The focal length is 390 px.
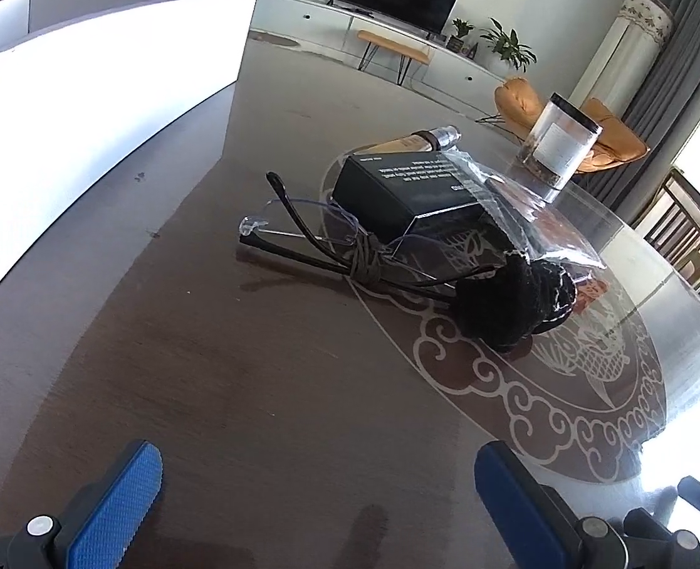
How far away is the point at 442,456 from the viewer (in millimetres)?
151

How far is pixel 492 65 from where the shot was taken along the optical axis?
2350 mm

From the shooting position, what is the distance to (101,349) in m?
0.129

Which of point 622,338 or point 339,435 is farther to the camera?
point 622,338

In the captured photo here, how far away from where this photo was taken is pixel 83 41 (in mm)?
119

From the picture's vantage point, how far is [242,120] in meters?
0.290

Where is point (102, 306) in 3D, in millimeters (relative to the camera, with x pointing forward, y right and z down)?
(140, -105, 7)

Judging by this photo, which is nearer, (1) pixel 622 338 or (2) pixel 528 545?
(2) pixel 528 545

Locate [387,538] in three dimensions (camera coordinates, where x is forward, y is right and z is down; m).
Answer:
(0.120, 0.016, 0.092)

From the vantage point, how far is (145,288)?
15.4cm

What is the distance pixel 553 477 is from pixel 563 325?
0.416 feet

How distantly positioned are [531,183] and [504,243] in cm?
21.3

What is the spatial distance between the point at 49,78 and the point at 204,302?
12.8 centimetres

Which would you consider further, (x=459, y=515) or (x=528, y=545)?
(x=459, y=515)

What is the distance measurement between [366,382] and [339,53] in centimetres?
277.9

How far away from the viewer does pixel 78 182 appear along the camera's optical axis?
0.170 m

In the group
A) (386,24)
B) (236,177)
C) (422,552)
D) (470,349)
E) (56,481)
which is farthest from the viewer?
(386,24)

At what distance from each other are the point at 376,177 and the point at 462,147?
265mm

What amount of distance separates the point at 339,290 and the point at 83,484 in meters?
0.144

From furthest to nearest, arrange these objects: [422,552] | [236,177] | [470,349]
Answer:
[236,177] → [470,349] → [422,552]

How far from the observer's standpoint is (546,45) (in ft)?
7.046

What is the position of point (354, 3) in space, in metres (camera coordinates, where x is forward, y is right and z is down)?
(2.262, 0.087, -2.043)

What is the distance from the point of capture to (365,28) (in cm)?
223.9
